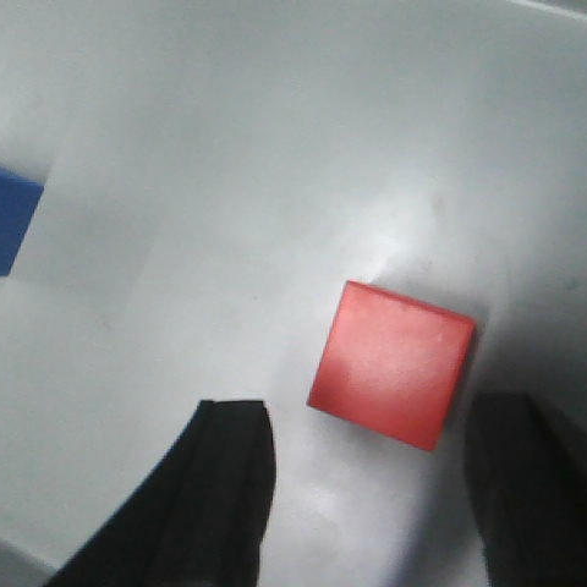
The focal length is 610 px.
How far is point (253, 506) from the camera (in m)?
0.09
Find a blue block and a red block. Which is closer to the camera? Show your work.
Blue block: at (1, 198), depth: about 19.7 cm
Red block: at (396, 349), depth: about 15.0 cm
Comparison: 15.0 < 19.7
Closer to the camera: red block
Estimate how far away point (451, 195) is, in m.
0.19
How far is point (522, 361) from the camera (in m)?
0.18
